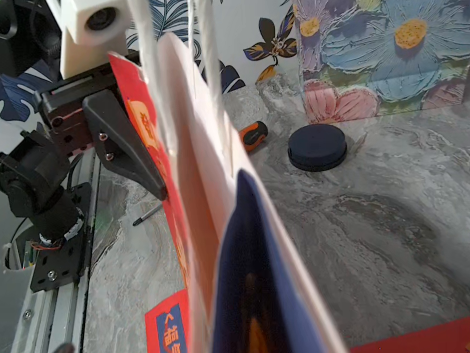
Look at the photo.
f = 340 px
Prompt: Wider than 2 inches? I mean the dark round lid.
Response: Yes.

Prompt: Distance of the dark round lid at <317, 143> relative to the orange-handled screwdriver at <254, 132>? (Unit: inches)
Response: About 4.1 inches.

Prompt: Guess how far the dark round lid is from the lens. (Unit: inches)
Response: Roughly 19.1 inches.

Prompt: What depth does the camera see the orange-handled screwdriver at? (Unit: inches)
Response: 21.5 inches, roughly.

